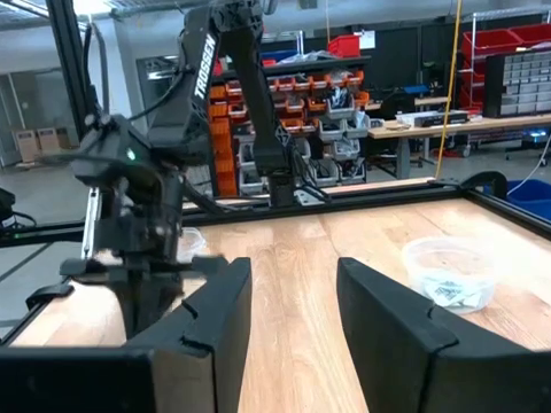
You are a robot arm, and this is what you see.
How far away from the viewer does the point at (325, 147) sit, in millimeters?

2305 mm

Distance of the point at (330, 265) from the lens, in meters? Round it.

0.53 m

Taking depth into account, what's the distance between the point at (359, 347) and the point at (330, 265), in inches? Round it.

18 in

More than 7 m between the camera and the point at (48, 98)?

no

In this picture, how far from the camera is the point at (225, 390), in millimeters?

68 mm

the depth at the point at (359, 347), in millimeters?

89 mm

